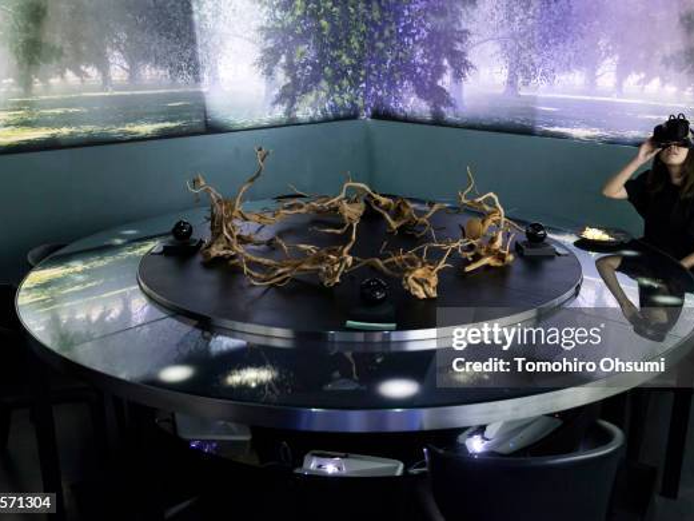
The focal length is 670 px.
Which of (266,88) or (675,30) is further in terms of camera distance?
(266,88)

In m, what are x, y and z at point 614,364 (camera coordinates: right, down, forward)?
(0.60, 0.23, 1.51)

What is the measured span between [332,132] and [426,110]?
2.23 feet

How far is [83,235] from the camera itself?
3674 mm

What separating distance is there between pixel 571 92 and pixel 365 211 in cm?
182

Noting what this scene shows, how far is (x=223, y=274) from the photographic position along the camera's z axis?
2068 mm

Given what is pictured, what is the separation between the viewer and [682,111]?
3475 millimetres

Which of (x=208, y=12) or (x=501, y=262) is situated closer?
(x=501, y=262)

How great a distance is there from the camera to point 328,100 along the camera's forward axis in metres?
4.79

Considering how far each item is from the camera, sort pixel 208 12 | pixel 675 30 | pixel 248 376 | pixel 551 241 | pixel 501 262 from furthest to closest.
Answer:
pixel 208 12 → pixel 675 30 → pixel 551 241 → pixel 501 262 → pixel 248 376

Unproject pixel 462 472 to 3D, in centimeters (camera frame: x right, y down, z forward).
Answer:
(23, 42, 134)

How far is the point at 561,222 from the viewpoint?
2819 mm

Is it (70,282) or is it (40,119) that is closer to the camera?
(70,282)

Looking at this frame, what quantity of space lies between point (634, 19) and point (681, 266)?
1.89 metres

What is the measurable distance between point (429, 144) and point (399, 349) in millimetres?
3289

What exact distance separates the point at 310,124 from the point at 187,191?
1.06 metres

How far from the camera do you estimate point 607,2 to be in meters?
3.63

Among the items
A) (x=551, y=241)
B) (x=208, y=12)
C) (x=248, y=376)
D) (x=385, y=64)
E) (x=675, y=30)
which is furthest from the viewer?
(x=385, y=64)

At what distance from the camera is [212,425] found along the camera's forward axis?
1749 mm

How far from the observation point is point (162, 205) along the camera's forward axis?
13.1ft

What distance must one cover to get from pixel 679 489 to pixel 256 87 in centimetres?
334

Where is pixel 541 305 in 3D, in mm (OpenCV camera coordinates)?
(521, 120, 1790)

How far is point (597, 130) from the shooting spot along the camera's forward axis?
384cm
